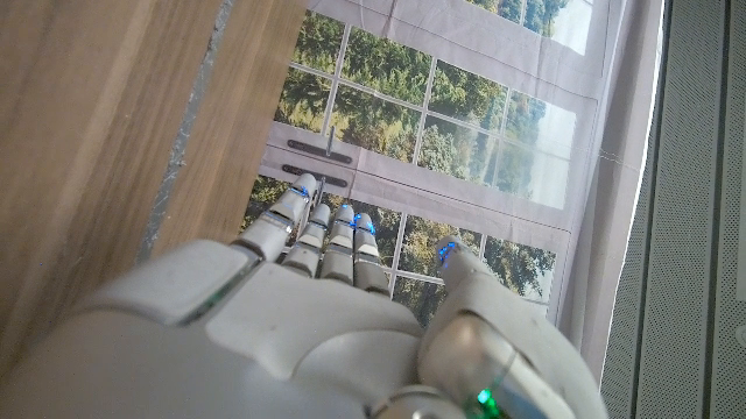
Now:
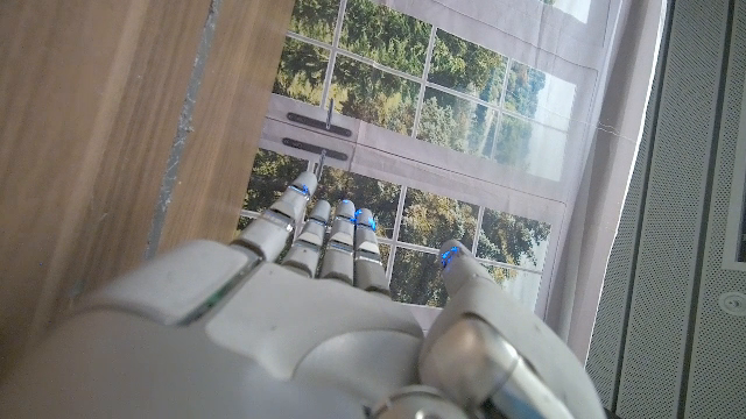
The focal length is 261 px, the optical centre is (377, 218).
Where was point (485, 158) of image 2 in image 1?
[487, 186]
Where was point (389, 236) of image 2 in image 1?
[389, 265]
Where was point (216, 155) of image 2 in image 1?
[211, 185]
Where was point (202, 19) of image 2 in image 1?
[199, 56]
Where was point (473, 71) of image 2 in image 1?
[474, 100]
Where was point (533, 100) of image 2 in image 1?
[534, 128]
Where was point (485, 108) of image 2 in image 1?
[486, 136]
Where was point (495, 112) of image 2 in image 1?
[496, 140]
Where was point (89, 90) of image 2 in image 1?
[67, 133]
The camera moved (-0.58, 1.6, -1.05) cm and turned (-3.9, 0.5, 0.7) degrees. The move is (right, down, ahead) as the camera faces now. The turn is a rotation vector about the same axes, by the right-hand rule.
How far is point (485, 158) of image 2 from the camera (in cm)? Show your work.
In image 1: (487, 186)
Lens distortion: small
With the camera's turn undone = (487, 186) rotated by (3.9, -0.5, -0.7) degrees = (485, 167)
Disparity in y = 167 - 158 = 9 px, too small to triangulate
Estimated depth ≈ 59.9 cm
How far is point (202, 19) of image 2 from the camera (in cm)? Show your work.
In image 1: (199, 56)
Lens distortion: small, but non-square pixels can throw off triangulation
Estimated depth ≈ 21.8 cm
